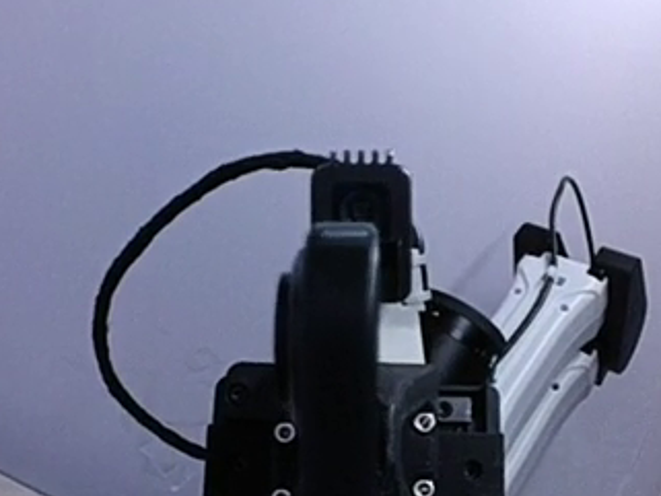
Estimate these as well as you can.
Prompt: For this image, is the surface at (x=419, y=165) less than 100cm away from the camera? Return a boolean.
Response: True

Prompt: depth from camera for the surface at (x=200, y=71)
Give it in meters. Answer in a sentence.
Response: Measured from the camera, the surface at (x=200, y=71) is 0.696m away.

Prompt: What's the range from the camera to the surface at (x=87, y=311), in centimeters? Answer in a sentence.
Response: The distance from the camera to the surface at (x=87, y=311) is 72.1cm.

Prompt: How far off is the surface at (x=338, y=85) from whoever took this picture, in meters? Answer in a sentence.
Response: Along the camera's viewing axis, the surface at (x=338, y=85) is 0.675m out.

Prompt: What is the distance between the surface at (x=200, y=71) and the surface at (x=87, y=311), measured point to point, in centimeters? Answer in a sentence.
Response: The surface at (x=87, y=311) lies at a distance from the surface at (x=200, y=71) of about 27.1cm.

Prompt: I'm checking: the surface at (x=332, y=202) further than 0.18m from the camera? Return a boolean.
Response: True

